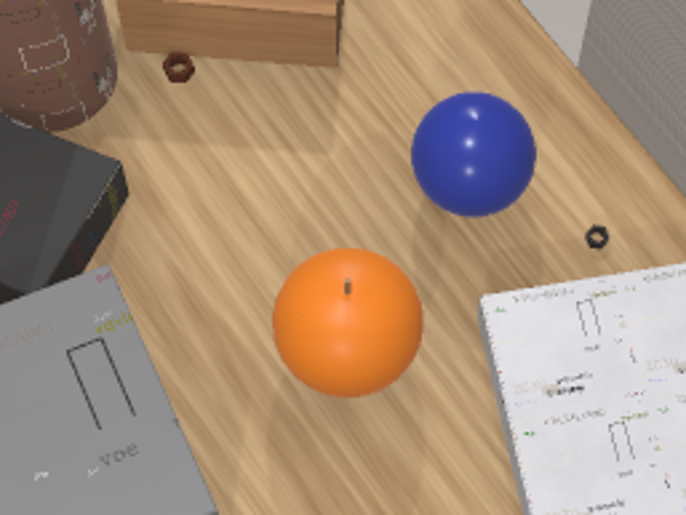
Question: Depth estimate for the box at column 4, row 209, please. (Unit: cm) A rough figure will do. Don't use digits.
Answer: seventy-two centimetres

Question: Depth estimate for pixel column 289, row 465, please. (Unit: cm) A rough figure will do. Don't use digits.
Answer: seventy centimetres

Question: If I'm looking through this camera, how far away is pixel column 204, row 4? (Unit: cm) A rough figure will do. Don't use digits.
Answer: seventy-six centimetres

Question: I need to know which of pixel column 591, row 174 and pixel column 137, row 422 is farther from the camera.
Answer: pixel column 591, row 174

Question: I want to know how far pixel column 577, row 390 is from the camera. (Unit: cm) A rough figure will do. Don't use digits.
Answer: sixty-nine centimetres

Question: What's the range from the camera to pixel column 86, row 220? (Unit: cm) A rough figure will do. Don't use digits.
Answer: seventy-two centimetres

Question: Depth estimate for pixel column 68, row 289, please. (Unit: cm) A rough figure will do. Don't use digits.
Answer: sixty-eight centimetres

Question: Can you estimate how far the box at column 4, row 209 is from pixel column 204, row 4? (Unit: cm) A rough figure will do. Don't use digits.
Answer: thirteen centimetres

